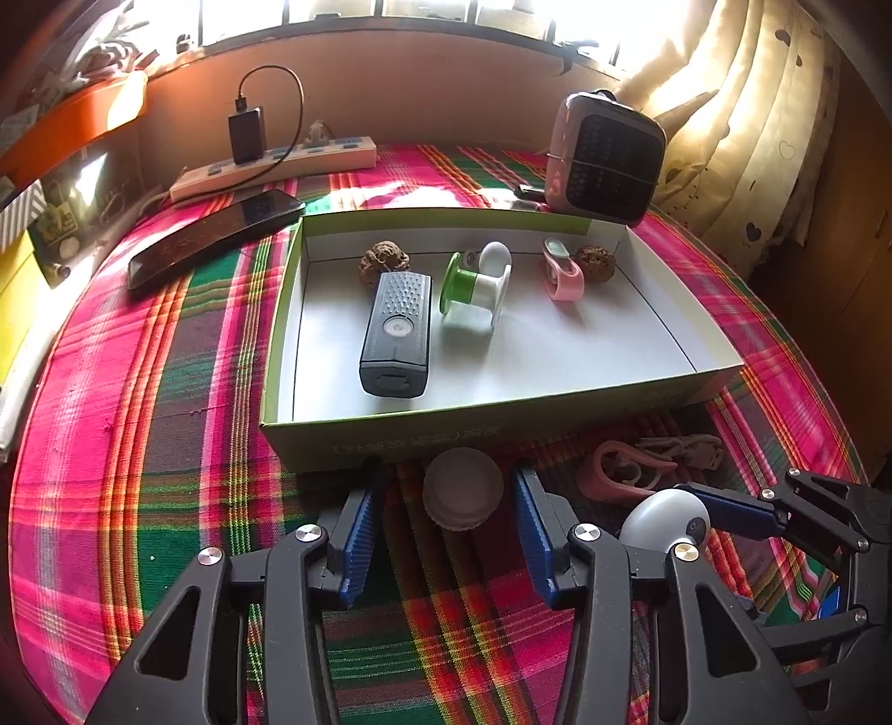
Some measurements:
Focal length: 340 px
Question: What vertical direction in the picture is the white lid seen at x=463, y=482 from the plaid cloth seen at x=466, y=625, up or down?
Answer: up

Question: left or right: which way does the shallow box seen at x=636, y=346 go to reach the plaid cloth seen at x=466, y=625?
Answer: left

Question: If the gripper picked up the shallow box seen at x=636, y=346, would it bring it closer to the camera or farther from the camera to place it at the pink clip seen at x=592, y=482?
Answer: closer

